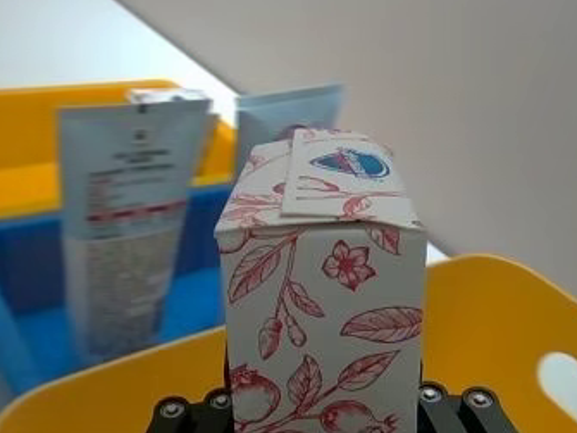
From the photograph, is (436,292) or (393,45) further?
(393,45)

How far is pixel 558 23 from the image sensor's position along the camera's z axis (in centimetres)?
43.6

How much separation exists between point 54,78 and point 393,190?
67.2 centimetres

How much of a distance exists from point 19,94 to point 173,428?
1.471 feet

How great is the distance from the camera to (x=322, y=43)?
63.6 centimetres

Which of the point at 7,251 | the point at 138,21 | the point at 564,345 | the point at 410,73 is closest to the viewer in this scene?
the point at 564,345

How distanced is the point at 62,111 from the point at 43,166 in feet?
0.958

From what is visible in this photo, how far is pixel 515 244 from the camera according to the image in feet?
1.641

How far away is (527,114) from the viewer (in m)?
0.470

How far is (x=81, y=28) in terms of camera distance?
862 millimetres

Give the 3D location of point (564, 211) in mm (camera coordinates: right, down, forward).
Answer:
(189, -3, 461)

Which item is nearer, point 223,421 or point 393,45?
point 223,421

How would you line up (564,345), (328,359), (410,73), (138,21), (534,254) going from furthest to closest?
1. (138,21)
2. (410,73)
3. (534,254)
4. (564,345)
5. (328,359)

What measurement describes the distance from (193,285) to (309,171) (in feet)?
1.140

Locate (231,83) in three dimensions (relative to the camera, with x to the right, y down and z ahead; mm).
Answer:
(-64, -149, 780)

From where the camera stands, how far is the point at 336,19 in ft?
2.012

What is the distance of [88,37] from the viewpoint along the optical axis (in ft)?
2.775

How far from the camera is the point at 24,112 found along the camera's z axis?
1.766ft

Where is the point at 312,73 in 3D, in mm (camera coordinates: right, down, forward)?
(23, -136, 658)

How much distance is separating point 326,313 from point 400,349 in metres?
0.016

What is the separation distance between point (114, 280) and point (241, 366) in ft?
0.747

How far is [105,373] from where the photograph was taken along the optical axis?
25.4 cm

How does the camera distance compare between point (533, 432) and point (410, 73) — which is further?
point (410, 73)
